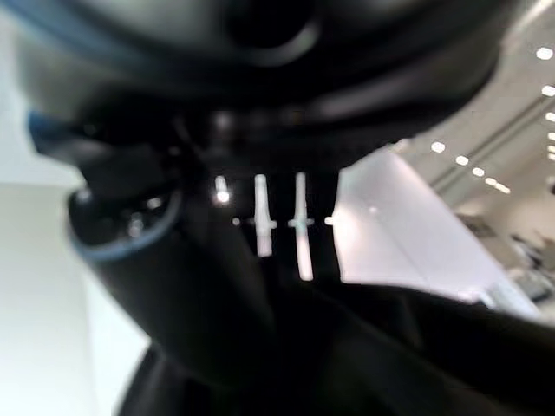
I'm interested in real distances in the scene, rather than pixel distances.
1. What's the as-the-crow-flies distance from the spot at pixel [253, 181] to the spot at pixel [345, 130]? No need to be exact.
6 cm
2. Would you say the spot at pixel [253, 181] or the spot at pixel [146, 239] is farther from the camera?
the spot at pixel [253, 181]
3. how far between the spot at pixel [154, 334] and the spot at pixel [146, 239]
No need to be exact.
3 cm
